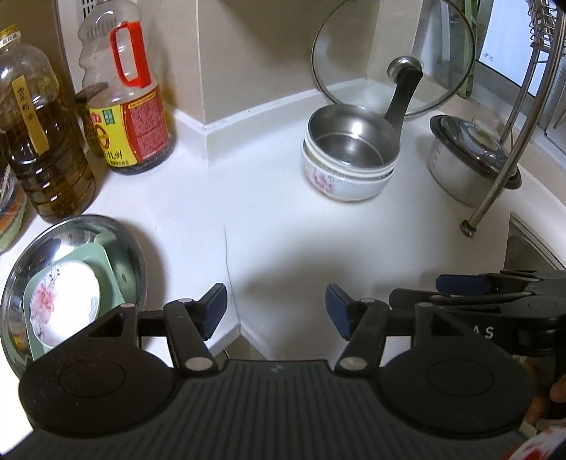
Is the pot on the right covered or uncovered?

The pot is covered with a lid.

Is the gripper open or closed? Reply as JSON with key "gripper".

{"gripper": "open"}

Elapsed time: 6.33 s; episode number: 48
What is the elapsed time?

The elapsed time is 6.33 s.

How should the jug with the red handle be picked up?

By its handle, keeping it upright.

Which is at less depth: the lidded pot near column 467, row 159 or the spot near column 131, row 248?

The spot near column 131, row 248.

